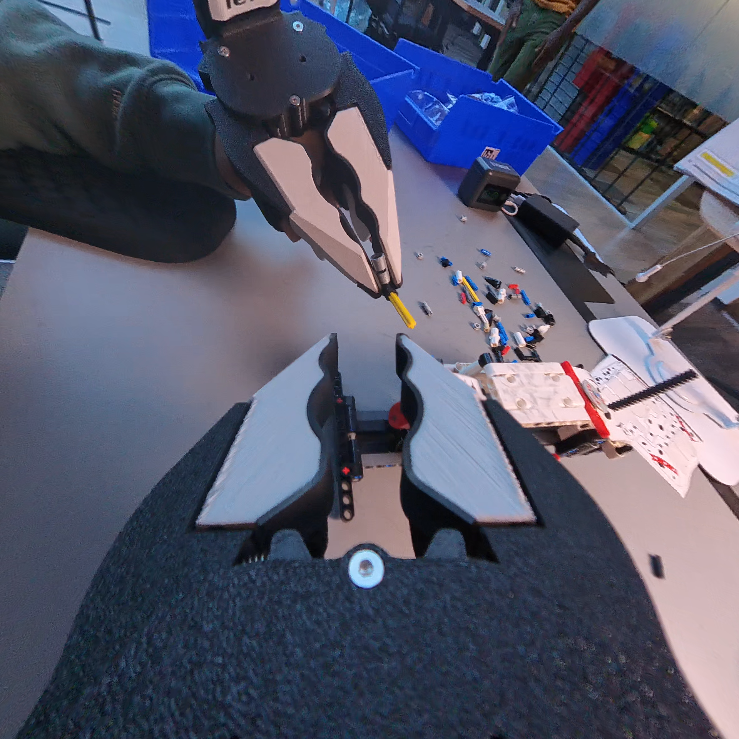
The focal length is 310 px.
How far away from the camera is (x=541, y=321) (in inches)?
15.39

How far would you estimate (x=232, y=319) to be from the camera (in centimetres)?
24.4

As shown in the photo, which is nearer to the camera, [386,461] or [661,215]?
[386,461]

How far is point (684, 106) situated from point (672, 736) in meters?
5.22

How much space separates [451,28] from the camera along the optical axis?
331.5cm

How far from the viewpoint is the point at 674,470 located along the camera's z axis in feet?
1.02

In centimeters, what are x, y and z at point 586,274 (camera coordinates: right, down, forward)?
(35.9, -15.7, 51.3)

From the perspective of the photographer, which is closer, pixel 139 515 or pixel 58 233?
pixel 139 515

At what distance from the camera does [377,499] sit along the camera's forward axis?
0.20m

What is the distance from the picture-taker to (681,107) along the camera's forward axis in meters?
3.20

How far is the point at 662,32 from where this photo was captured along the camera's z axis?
3006mm

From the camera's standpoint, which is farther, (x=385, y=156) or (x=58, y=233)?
(x=58, y=233)

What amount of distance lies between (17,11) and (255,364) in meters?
0.27

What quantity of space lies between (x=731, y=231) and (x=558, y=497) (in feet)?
1.46

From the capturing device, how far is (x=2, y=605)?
130mm

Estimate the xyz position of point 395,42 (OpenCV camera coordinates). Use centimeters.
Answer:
(22.8, -282.5, 267.6)

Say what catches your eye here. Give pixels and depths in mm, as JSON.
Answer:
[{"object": "table", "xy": [120, 360], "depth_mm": 199}]
